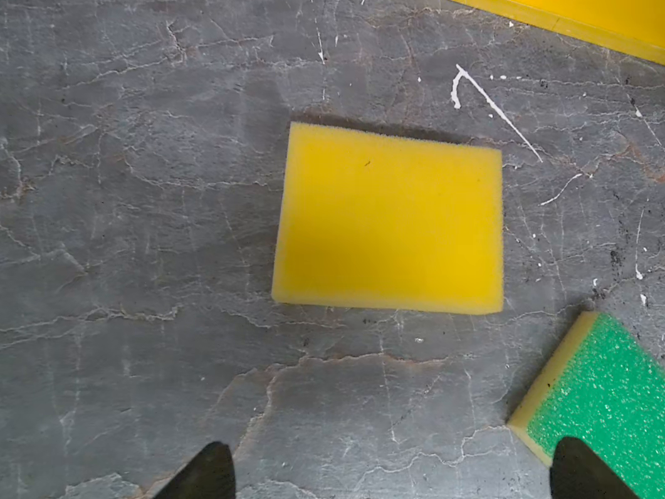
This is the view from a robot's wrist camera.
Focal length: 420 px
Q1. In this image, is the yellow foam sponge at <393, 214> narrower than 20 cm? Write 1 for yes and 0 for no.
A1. 1

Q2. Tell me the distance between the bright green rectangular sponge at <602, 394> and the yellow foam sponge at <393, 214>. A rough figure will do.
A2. 13 cm

